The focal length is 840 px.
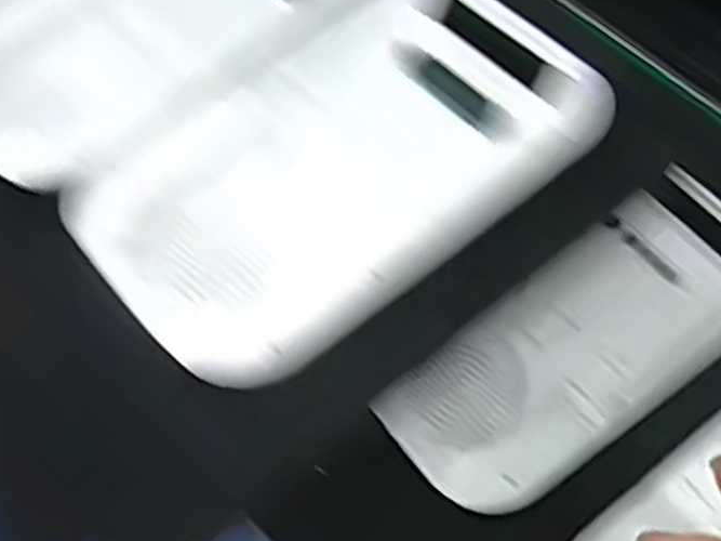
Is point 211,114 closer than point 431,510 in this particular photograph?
Yes

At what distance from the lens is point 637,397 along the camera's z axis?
0.305 metres

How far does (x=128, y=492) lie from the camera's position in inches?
17.21

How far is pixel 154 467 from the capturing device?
17.31 inches

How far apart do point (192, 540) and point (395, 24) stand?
0.966ft

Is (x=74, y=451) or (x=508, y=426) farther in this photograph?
(x=74, y=451)

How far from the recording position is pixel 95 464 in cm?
42.7

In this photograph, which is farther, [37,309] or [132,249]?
[37,309]

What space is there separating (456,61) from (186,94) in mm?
95

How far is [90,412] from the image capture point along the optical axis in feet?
1.360

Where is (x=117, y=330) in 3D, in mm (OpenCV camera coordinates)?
(-115, 28, 400)

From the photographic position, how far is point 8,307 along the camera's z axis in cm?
36.1

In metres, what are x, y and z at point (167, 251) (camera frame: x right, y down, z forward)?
(-0.060, -0.006, 0.259)

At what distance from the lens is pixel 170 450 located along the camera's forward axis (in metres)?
0.440

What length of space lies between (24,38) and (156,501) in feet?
0.803

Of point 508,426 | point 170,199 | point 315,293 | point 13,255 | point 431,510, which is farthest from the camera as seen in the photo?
point 431,510

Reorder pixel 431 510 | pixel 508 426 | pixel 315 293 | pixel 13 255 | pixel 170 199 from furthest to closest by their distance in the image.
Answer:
pixel 431 510
pixel 13 255
pixel 508 426
pixel 170 199
pixel 315 293

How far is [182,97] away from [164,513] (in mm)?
250

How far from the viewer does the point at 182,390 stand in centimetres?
43.1

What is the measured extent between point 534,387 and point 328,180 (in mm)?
115

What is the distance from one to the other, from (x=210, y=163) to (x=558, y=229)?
11.5 centimetres

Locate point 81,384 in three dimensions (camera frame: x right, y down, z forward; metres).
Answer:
(-0.134, 0.055, 0.406)

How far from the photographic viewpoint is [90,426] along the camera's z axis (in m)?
0.419
